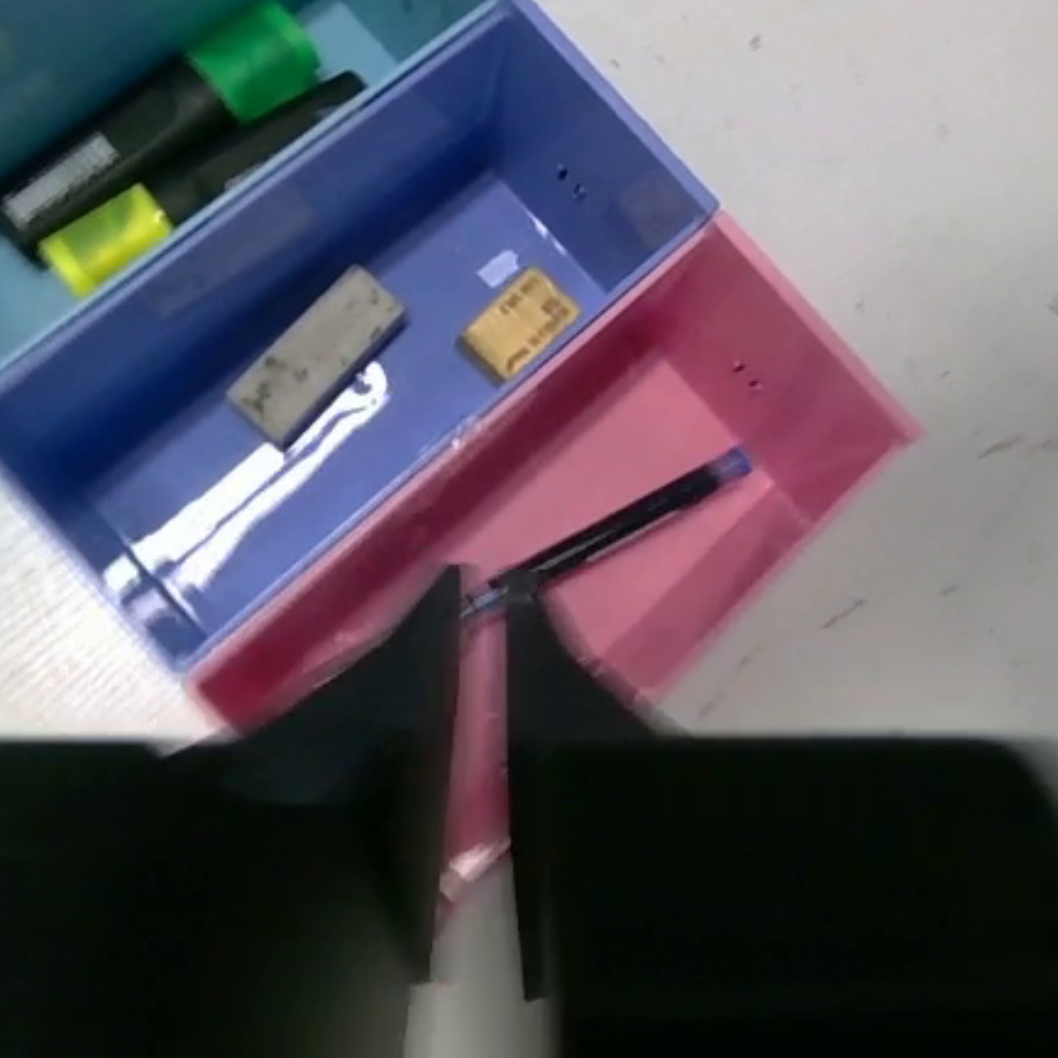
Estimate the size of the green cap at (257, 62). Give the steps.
True size ≈ 3.2 cm
Edge pixels: (216, 90), (304, 31)
Apparent size = √((304 - 216)² + (90 - 31)²) = 106 px
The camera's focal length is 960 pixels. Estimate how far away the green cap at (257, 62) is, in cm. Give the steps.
Depth = focal length × true size / apparent size = 960 × 3.2 / 106 = 29.0 cm
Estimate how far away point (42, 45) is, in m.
0.240
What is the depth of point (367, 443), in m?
0.282
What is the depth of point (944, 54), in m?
0.342
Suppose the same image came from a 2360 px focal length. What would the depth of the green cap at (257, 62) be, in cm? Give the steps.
Depth = focal length × true size / apparent size = 2360 × 3.2 / 106 = 71.2 cm
